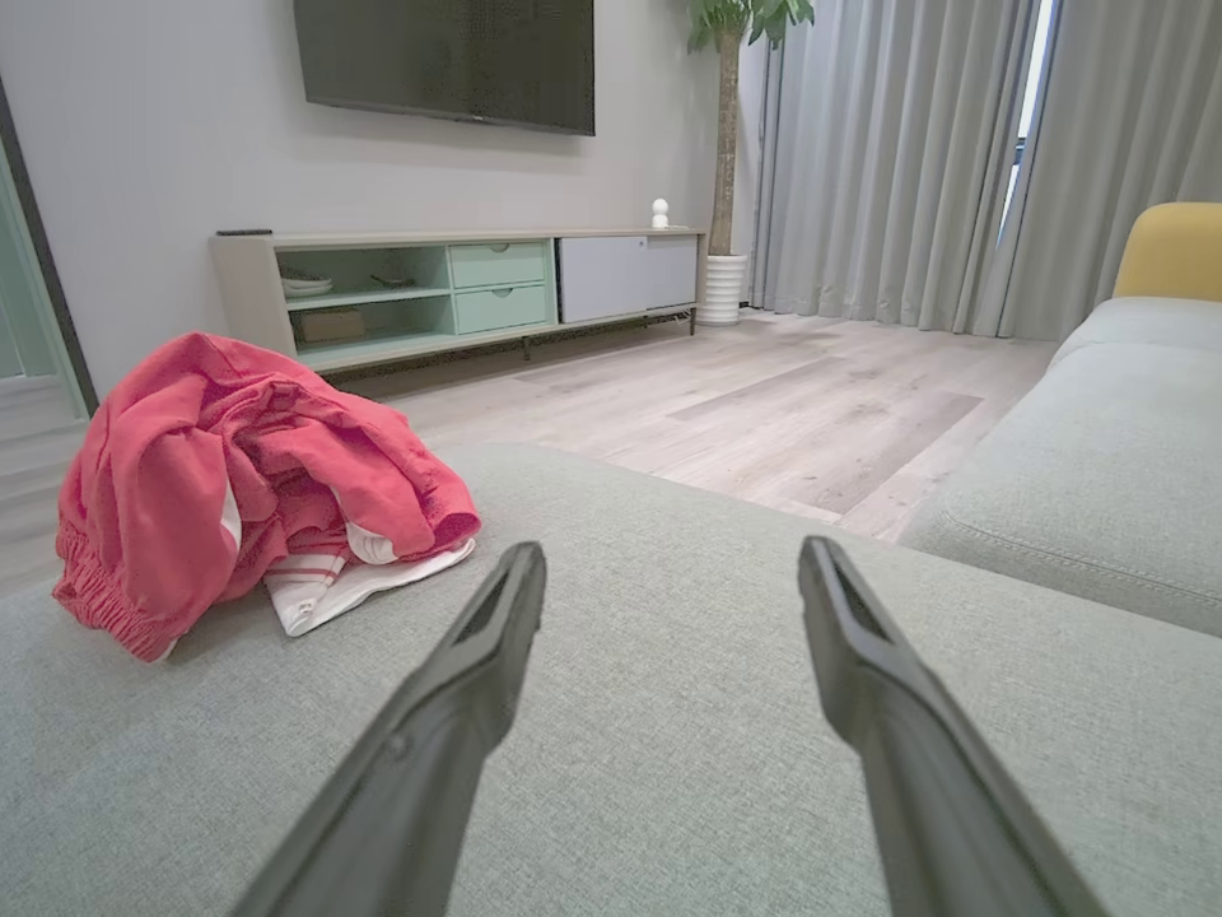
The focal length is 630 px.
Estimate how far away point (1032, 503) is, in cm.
55.8
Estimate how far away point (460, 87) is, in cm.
212.5
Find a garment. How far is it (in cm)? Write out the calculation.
Position in the image: (234, 460)
Opposite edges: (185, 335), (270, 567)
Apparent size = sqrt((270 - 185)**2 + (567 - 335)**2) = 247 px
Physical size ~ 13.4 cm
Distance = focal length * physical size / apparent size = 630 * 13.4 / 247 = 34.2 cm
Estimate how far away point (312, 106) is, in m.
1.88
